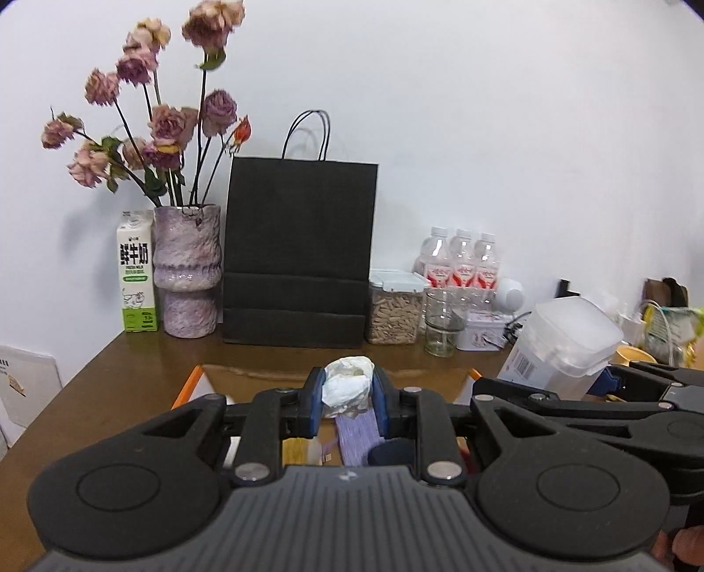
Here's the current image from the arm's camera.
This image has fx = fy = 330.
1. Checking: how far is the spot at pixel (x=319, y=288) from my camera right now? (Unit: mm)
562 millimetres.
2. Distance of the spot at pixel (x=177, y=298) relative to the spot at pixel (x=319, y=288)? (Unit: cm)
26.0 centimetres.
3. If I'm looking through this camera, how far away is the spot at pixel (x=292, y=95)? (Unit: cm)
56.4 centimetres.
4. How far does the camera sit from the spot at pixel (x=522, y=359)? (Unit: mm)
145 millimetres.
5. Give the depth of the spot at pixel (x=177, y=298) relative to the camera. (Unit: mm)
534 millimetres.
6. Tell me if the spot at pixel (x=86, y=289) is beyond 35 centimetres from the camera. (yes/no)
Yes.
